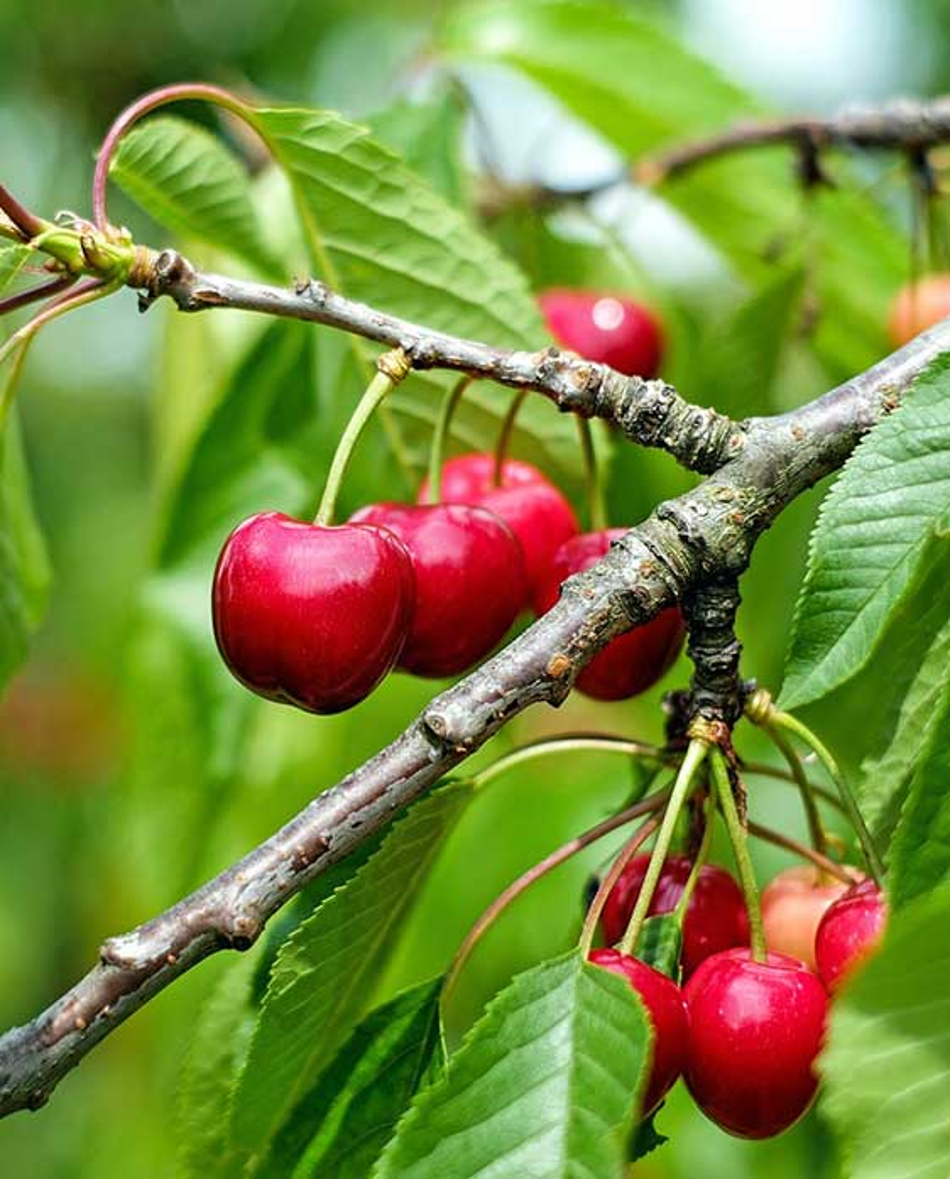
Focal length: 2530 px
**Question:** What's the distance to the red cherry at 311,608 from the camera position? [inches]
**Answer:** 12.2

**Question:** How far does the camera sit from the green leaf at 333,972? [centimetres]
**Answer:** 32.0

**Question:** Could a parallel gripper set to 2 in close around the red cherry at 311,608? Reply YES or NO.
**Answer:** YES

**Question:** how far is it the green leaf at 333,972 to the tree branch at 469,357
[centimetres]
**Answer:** 8.0

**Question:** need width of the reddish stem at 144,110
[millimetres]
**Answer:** 2

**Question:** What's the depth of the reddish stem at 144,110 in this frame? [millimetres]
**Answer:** 339

